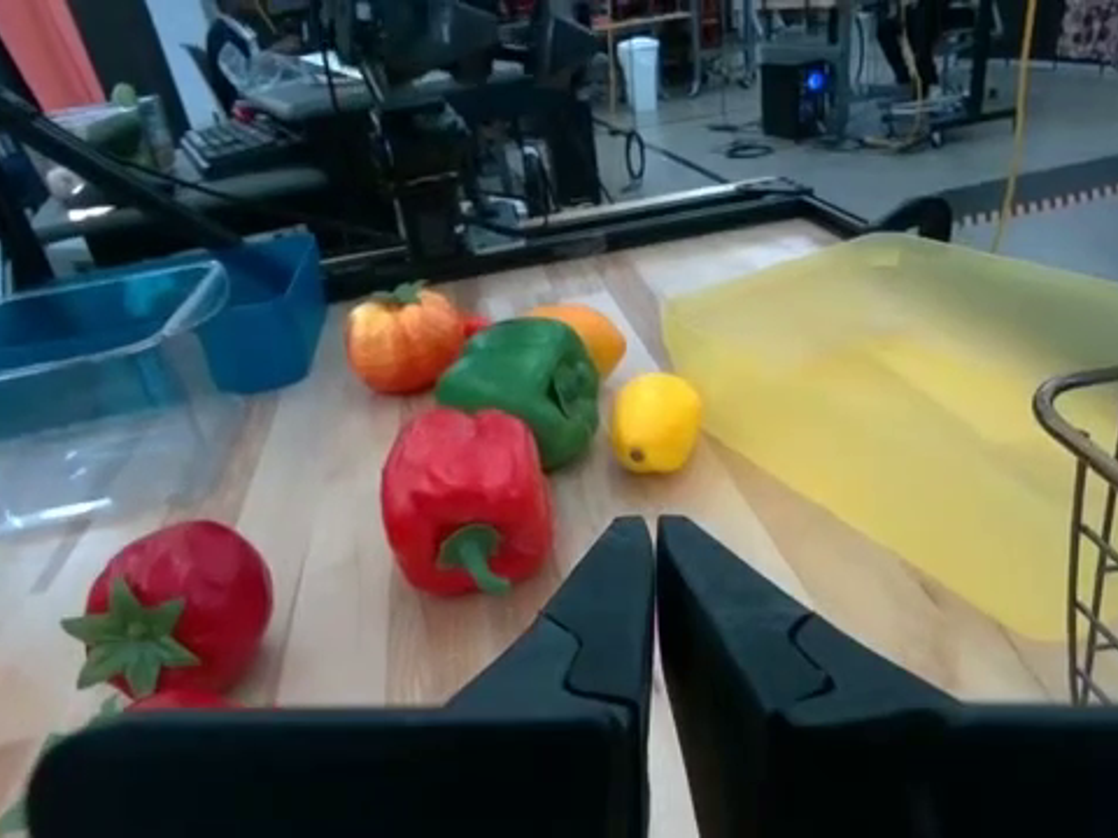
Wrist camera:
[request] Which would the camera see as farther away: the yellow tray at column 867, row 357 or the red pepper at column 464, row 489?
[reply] It's the yellow tray.
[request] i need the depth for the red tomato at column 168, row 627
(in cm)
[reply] Estimated at 27.0 centimeters.
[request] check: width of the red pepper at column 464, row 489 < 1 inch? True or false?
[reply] false
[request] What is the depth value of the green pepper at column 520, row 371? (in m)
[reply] About 0.383 meters.
